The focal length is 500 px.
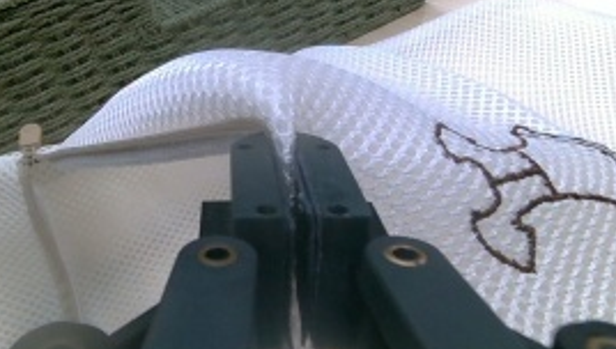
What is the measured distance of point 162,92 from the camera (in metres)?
0.17

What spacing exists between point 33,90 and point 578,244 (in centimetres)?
28.6

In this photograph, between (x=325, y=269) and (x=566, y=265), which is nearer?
(x=325, y=269)

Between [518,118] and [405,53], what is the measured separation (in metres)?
0.15

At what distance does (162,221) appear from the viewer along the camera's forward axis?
168mm

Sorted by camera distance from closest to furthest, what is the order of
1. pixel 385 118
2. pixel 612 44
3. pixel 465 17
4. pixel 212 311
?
pixel 212 311, pixel 385 118, pixel 612 44, pixel 465 17

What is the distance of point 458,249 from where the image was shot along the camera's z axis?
181 mm

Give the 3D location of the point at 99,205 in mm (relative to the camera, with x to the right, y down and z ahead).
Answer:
(-73, 11, 169)

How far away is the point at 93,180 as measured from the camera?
6.65 inches

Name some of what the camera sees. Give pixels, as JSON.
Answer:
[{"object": "mesh", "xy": [440, 86]}]

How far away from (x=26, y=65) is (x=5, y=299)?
168 mm

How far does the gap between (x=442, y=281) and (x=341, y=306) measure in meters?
0.02

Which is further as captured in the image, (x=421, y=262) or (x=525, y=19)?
(x=525, y=19)

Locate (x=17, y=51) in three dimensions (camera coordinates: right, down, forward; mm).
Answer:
(-169, -71, 266)

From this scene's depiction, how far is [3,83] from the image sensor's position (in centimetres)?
27.1

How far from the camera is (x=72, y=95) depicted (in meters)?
0.30

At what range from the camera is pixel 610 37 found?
338mm

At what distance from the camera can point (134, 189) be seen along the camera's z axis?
169 mm
